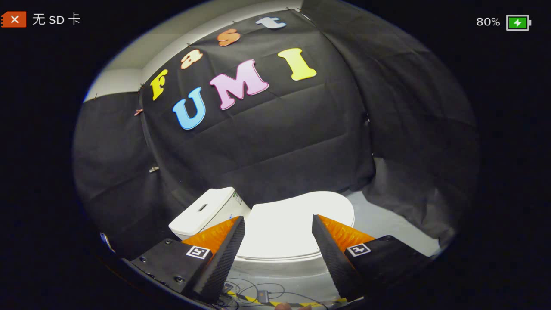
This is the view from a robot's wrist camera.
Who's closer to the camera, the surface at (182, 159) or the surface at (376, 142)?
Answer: surface at (376, 142)
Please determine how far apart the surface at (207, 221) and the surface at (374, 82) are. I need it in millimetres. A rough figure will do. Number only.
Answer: 1092
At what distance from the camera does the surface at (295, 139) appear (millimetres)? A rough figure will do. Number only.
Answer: 925
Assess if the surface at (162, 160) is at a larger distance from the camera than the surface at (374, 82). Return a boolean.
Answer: True
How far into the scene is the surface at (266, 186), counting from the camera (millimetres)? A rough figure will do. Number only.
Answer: 1070
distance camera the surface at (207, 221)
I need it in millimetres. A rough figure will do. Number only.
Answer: 418
